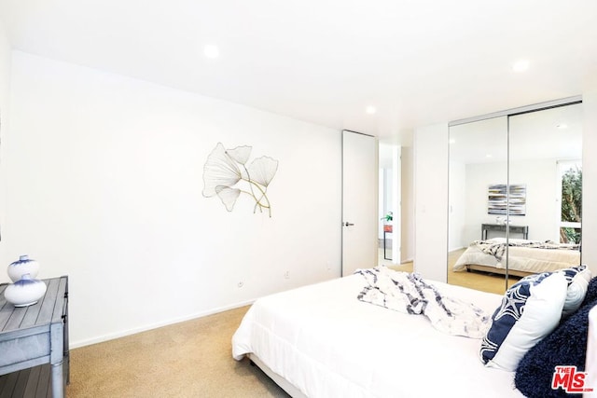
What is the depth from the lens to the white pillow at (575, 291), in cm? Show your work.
Opposite edges: (573, 266), (575, 310)
Actual span across the view ≈ 19.8 cm
Apparent span = √((575 - 573)² + (310 - 266)²) = 44 px
Focal length ≈ 290 px
Distance from the camera = focal length × actual span / apparent span = 290 × 19.8 / 44 = 130.5 cm
